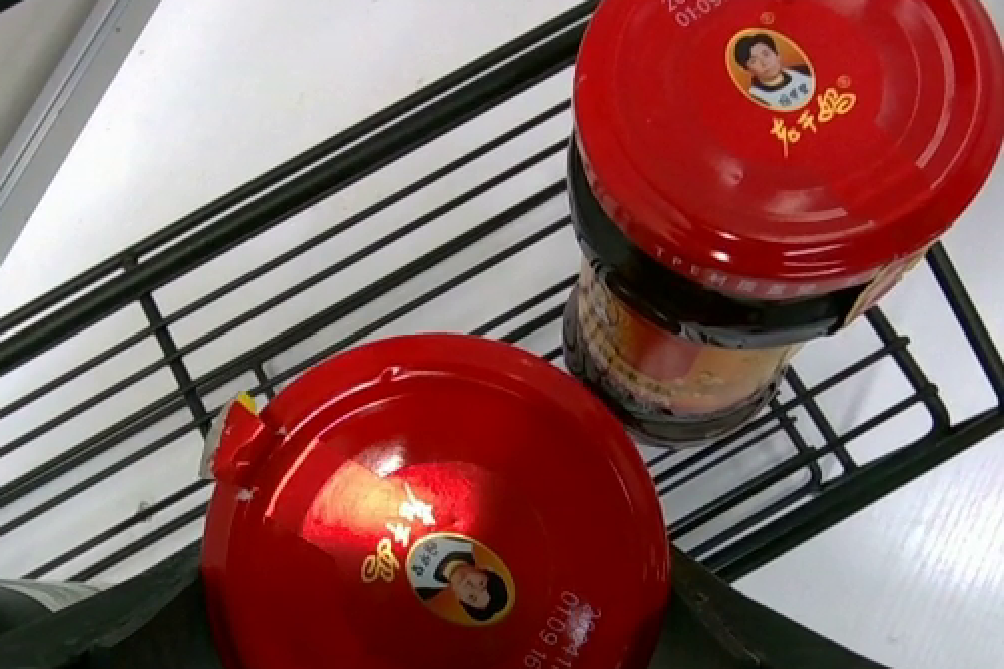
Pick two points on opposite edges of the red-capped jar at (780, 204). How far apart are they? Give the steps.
Physical size ≈ 6.3 cm
Edge pixels: (572, 204), (968, 204)
Size in pixels = 968 − 572 = 396 px
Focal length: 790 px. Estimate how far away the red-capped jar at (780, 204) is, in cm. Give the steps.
Depth = focal length × physical size ÷ size in pixels = 790 × 6.3 ÷ 396 = 12.6 cm
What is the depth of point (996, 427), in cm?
21.9
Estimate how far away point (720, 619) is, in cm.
8.9
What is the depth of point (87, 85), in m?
0.458
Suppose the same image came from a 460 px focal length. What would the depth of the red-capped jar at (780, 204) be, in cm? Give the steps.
Depth = focal length × physical size ÷ size in pixels = 460 × 6.3 ÷ 396 = 7.3 cm
